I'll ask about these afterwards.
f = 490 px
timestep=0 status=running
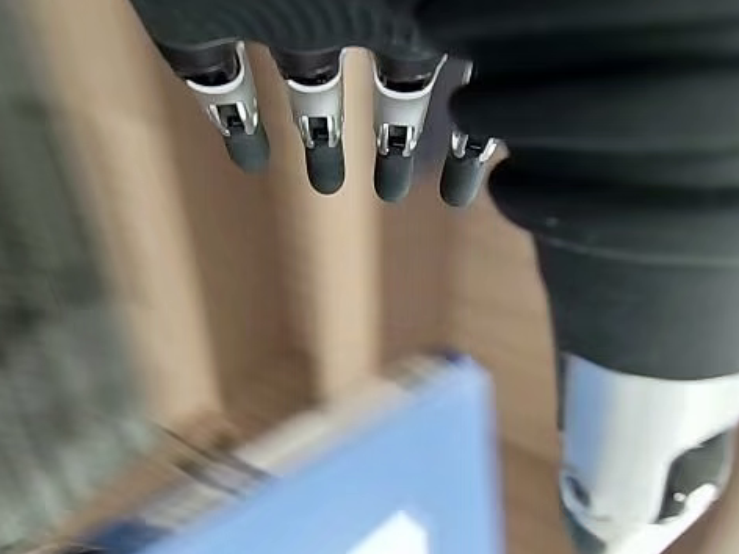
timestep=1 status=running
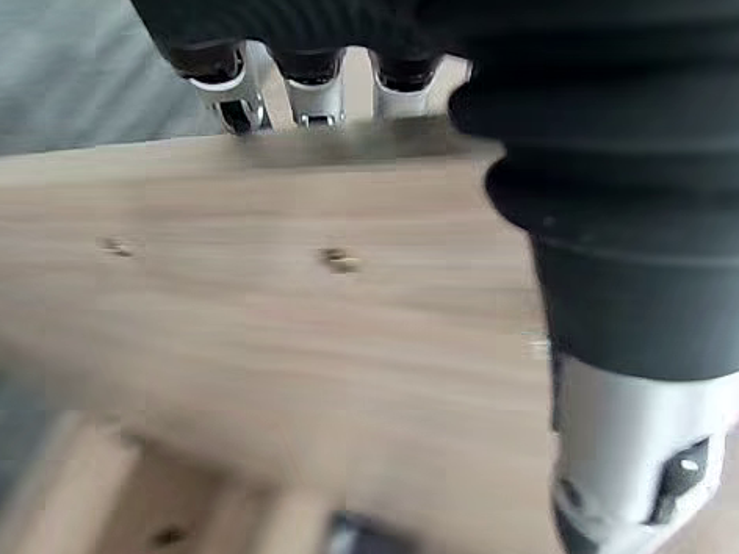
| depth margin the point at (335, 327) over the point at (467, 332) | 3.2 cm |
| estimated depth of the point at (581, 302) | 6.4 cm |
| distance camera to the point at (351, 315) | 16.1 cm |
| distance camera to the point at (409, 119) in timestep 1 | 11.8 cm |
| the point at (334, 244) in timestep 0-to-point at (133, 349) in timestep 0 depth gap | 28.6 cm |
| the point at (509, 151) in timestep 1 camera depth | 6.3 cm |
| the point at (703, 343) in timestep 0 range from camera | 5.6 cm |
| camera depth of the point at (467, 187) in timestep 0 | 16.6 cm |
